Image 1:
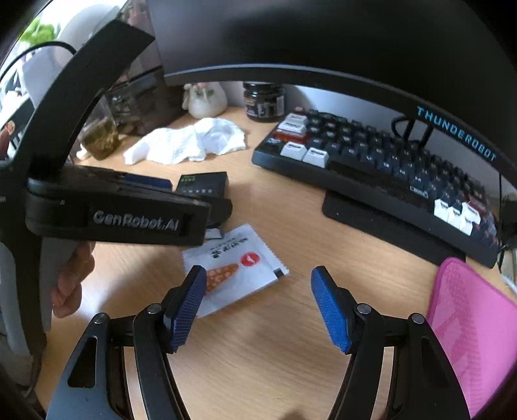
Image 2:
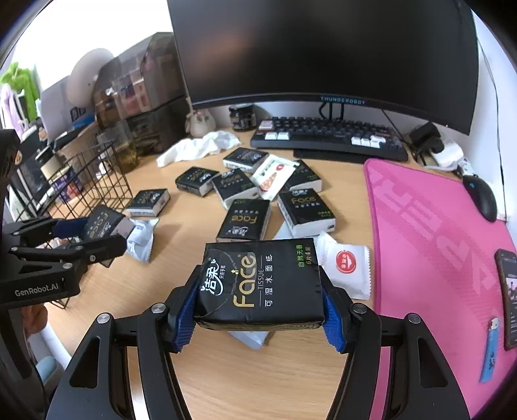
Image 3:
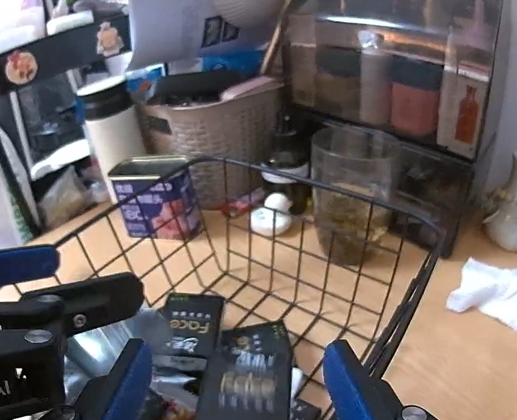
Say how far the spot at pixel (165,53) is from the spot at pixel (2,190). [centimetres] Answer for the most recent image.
Around 30.5 centimeters, point to point.
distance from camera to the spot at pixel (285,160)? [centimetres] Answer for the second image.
Depth: 27.2 centimeters.
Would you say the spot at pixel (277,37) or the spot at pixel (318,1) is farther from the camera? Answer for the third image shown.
The spot at pixel (277,37) is the more distant one.
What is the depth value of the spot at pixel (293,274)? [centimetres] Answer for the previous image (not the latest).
It's roughly 9.6 centimeters from the lens.
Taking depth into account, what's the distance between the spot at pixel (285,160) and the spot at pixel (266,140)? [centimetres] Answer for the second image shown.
I'd say 11.0 centimeters.
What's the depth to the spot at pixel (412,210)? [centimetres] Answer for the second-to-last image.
Roughly 21.1 centimeters from the viewpoint.
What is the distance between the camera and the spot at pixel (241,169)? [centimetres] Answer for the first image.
It's roughly 21.3 centimeters from the lens.
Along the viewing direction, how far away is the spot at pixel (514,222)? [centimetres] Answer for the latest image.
33.3 centimeters or so.
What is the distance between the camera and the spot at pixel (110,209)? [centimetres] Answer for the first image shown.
The depth is 6.4 centimeters.
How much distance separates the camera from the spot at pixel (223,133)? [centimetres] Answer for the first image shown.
Looks like 24.7 centimeters.
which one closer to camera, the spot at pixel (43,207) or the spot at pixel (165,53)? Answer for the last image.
It's the spot at pixel (165,53).
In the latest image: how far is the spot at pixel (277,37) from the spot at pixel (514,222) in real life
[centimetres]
Roughly 37.1 centimeters.
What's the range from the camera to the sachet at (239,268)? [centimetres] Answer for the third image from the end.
The camera is 13.9 centimeters from the sachet at (239,268).
